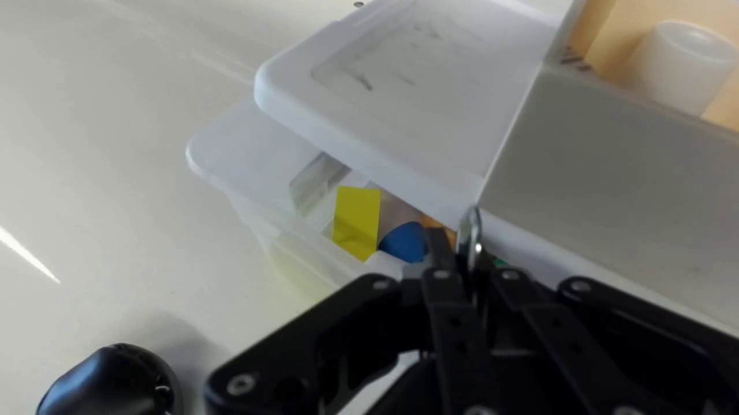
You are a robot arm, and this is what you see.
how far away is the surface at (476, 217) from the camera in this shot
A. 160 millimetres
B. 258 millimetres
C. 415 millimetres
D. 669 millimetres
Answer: A.
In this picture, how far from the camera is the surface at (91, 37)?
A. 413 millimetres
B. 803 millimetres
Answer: A.
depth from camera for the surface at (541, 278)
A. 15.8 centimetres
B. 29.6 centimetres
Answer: A.
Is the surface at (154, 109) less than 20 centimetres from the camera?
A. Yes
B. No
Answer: B.
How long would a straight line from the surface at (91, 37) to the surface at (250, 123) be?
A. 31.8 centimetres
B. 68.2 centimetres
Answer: A.
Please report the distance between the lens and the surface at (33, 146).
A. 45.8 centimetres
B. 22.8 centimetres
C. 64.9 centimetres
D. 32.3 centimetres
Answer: D.
